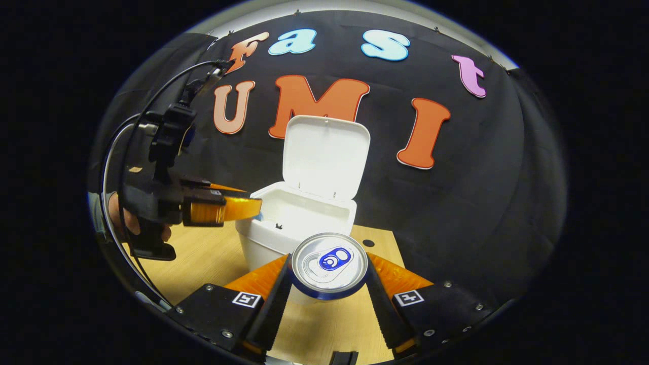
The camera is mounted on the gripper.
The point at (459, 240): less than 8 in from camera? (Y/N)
N.
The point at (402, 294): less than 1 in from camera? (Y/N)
N.
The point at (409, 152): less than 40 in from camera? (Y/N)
Y.
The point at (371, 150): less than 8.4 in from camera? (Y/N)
N.
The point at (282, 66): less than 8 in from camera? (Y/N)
N.
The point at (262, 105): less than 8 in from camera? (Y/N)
N.
